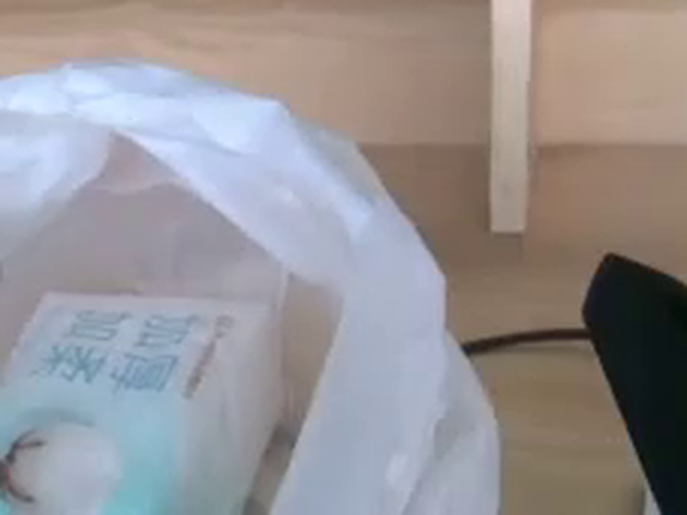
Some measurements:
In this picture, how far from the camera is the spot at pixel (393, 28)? Approx. 606 mm.
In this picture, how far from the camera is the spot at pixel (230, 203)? Approx. 342 mm.
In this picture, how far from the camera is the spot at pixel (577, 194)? Approx. 592 mm.
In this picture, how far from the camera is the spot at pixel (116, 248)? Approx. 396 mm.
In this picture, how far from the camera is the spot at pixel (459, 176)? Approx. 615 mm.
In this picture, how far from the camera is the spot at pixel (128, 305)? Approx. 374 mm.
